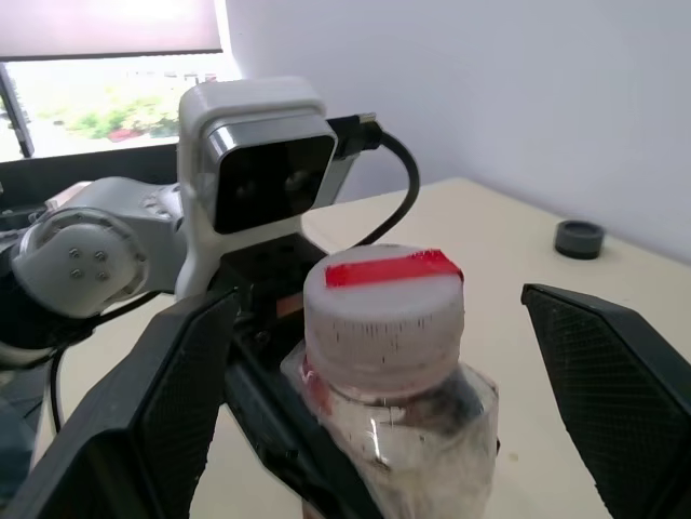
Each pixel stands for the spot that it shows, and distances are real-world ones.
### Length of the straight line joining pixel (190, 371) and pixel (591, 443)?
0.072 metres

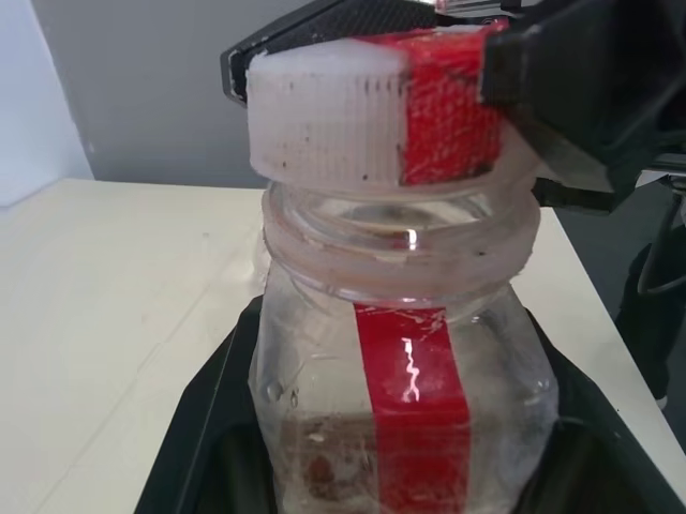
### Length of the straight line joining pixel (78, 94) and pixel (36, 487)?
0.724 metres

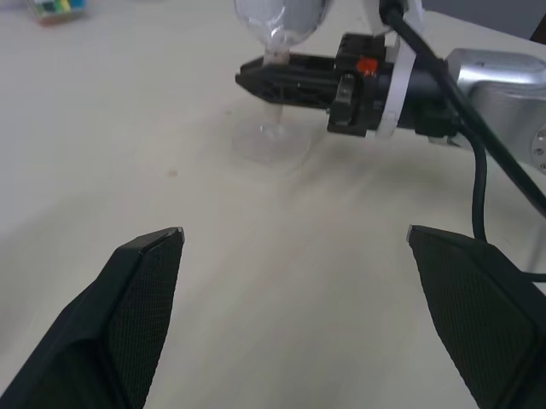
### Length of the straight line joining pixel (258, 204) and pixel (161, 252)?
0.171 metres

